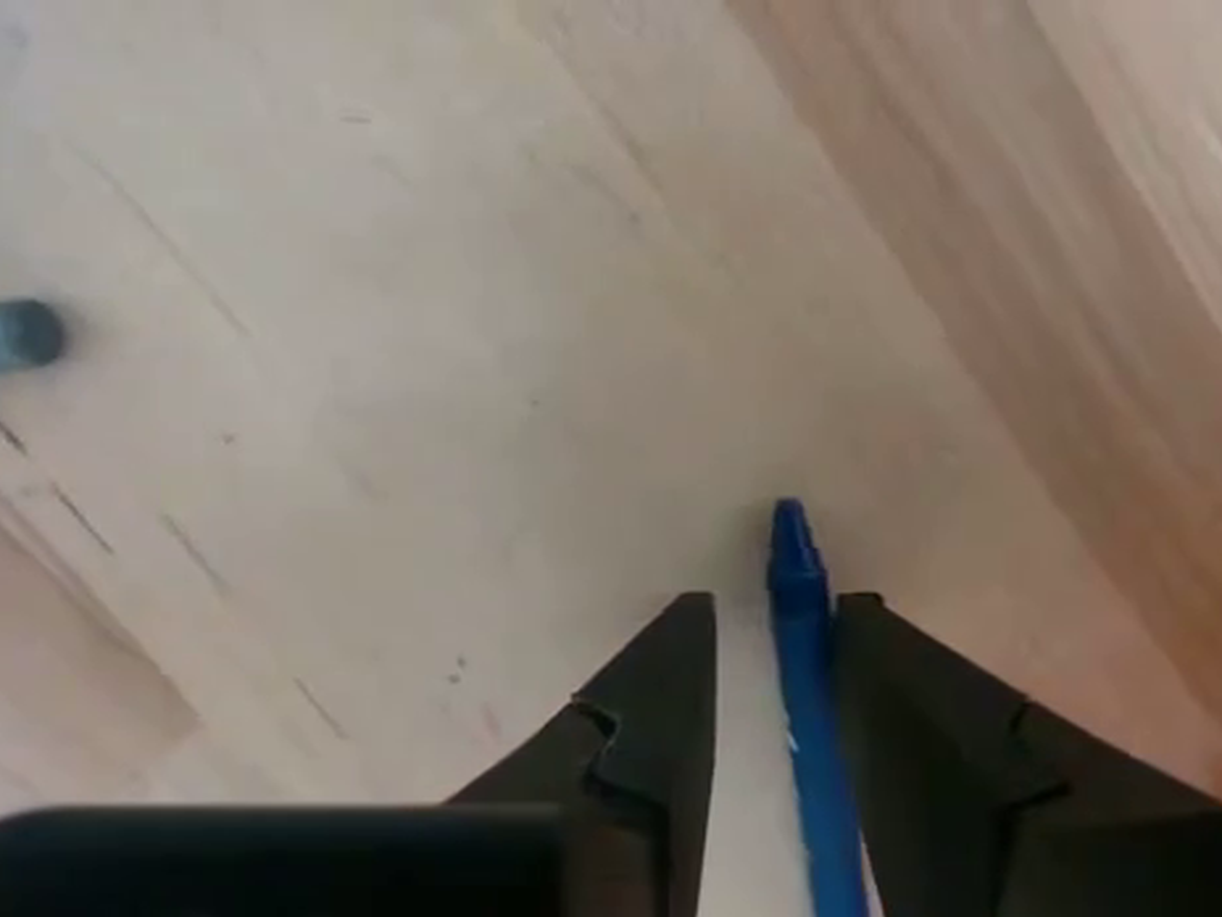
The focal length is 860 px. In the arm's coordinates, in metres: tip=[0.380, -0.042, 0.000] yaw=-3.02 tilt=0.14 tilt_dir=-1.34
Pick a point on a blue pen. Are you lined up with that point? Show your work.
Blue pen: pixel (799, 594)
Going straight down, the gripper lands at: (784, 626)
Error right in the image ≈ 0.002 m
Error up in the image ≈ 0.005 m
Image right, in the arm's axes = (cos(yaw), sin(yaw)) = (cos(-3.02), sin(-3.02)) = (-0.993, -0.121)
Image up, in the arm's axes = (-sin(yaw), cos(yaw)) = (0.121, -0.993)
Move = error right × image right + error up × image up = 0.002 × (-0.993, -0.121) + 0.005 × (0.121, -0.993) = (-0.001, -0.005) m
Goal = tip + move = (0.380, -0.042) + (-0.001, -0.005) = (0.379, -0.047) m
Length of the move = √((-0.001)² + (-0.005)²) = 0.005 m
Lined up (within 0.02 m)? 0.005 < 0.02, so yes
